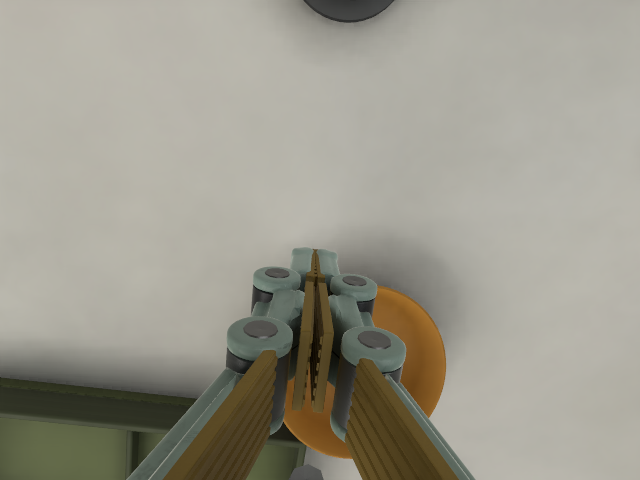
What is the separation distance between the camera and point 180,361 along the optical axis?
30.5cm

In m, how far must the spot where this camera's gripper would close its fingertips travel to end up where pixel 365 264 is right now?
0.09

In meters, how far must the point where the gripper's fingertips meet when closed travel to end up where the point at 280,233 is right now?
0.09

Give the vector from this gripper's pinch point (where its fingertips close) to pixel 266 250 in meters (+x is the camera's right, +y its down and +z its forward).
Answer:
(-0.034, -0.018, 0.081)

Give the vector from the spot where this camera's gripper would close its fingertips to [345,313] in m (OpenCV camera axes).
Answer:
(0.014, 0.002, -0.053)

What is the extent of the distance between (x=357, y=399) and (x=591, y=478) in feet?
1.17

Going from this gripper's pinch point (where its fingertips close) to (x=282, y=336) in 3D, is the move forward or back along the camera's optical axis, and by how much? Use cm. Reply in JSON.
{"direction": "back", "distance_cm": 8.0}

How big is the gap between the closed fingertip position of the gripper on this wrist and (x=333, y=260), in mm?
19

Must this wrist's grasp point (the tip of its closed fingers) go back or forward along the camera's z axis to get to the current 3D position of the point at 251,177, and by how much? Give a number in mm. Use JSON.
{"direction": "forward", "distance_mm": 67}

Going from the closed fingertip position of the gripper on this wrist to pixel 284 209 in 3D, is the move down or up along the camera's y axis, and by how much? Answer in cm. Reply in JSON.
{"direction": "up", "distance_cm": 4.7}

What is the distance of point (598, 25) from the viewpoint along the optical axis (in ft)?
0.83

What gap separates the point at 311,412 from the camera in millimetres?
278

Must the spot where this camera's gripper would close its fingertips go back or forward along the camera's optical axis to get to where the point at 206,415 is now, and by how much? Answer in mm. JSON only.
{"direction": "back", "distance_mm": 114}

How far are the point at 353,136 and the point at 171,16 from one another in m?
0.13

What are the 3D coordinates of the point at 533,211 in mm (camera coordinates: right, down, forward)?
(152, -20, 283)

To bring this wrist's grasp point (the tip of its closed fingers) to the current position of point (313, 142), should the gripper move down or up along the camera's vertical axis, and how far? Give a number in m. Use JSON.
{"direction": "up", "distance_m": 0.091}

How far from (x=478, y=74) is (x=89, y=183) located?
0.27 metres

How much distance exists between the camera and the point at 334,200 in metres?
0.28

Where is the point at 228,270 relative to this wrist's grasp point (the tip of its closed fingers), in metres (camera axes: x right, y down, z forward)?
(-0.062, -0.004, 0.084)

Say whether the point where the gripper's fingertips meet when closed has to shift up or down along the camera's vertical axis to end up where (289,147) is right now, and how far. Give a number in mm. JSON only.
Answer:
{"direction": "up", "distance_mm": 88}
